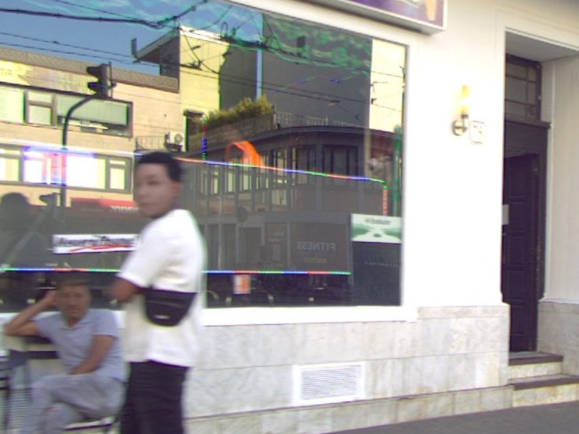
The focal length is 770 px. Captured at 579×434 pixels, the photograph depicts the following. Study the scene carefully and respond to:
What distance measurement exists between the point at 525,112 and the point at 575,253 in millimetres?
1875

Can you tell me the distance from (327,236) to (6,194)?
2.26 meters

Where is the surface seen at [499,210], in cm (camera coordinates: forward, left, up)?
(837, -235, 8)

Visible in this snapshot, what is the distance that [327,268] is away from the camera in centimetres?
596

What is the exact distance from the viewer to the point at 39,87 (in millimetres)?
10504

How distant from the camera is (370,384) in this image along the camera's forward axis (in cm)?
603

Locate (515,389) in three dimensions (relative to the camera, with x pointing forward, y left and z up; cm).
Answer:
(675, -208, -152)

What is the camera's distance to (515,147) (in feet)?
25.0

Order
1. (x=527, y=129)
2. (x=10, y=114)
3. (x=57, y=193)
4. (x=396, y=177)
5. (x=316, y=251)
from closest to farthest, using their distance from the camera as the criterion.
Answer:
(x=57, y=193) < (x=316, y=251) < (x=396, y=177) < (x=527, y=129) < (x=10, y=114)

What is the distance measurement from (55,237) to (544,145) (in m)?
5.08

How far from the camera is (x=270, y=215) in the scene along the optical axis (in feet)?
18.9

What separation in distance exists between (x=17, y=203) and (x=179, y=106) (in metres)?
6.59

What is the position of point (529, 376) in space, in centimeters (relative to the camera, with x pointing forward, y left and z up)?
(712, -232, -148)

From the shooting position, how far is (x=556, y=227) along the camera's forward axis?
25.6 feet

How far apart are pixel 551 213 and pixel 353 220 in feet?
9.64

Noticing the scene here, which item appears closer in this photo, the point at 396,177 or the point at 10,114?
the point at 396,177

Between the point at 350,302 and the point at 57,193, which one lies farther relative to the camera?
the point at 350,302

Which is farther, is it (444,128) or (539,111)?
(539,111)

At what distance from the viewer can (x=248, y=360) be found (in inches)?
219

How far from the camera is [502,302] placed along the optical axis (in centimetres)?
824

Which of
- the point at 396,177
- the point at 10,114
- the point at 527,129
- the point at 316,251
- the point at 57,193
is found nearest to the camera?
the point at 57,193

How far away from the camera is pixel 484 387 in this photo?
6.54 metres

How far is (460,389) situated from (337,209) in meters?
1.94
